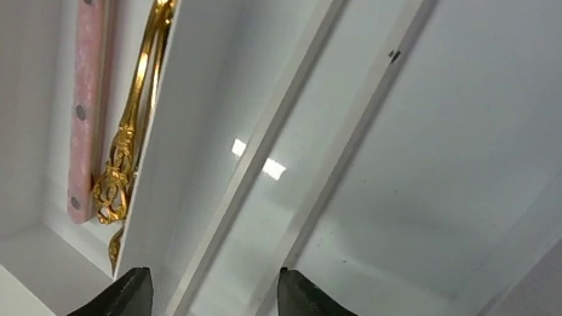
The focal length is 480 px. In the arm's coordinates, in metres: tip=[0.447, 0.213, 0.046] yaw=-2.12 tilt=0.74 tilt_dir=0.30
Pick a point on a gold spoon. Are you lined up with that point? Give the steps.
Gold spoon: at (115, 195)
Going straight down, the gripper lands at: (267, 238)
Offset right in the picture: about -0.070 m
Offset up in the picture: about 0.004 m
Picture right, in the arm's axes = (cos(yaw), sin(yaw)) = (cos(-2.12), sin(-2.12)) = (-0.522, -0.853)
Picture up, in the arm's axes = (-sin(yaw), cos(yaw)) = (0.853, -0.522)
Move = offset right * picture right + offset up * picture up = -0.070 * (-0.522, -0.853) + 0.004 * (0.853, -0.522) = (0.040, 0.058) m
New position = tip + move = (0.447, 0.213) + (0.040, 0.058) = (0.487, 0.271) m
Distance to move = sqrt(0.040^2 + 0.058^2) = 0.070 m
Lined up (within 0.02 m)? 0.070 >= 0.02, so no
